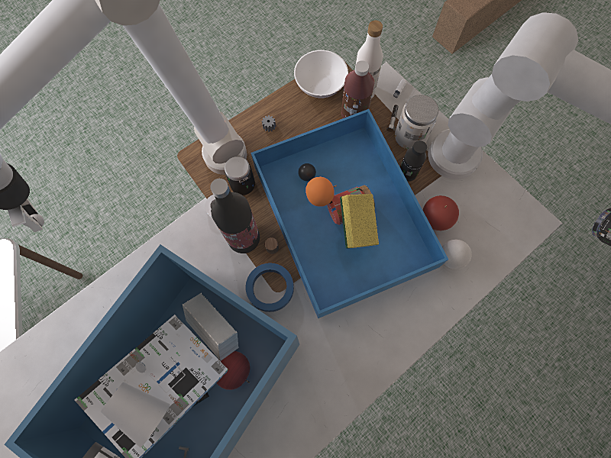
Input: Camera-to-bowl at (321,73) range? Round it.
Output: 120 cm from the camera.
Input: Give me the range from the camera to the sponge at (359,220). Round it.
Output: It's about 97 cm away.
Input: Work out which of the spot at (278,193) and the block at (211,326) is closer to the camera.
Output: the block at (211,326)
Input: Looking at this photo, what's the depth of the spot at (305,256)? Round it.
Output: Estimated at 104 cm.
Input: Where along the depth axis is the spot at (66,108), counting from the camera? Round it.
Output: Around 211 cm.
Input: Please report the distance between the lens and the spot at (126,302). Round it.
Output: Roughly 81 cm from the viewpoint.
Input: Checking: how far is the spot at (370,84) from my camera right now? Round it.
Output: 103 cm.
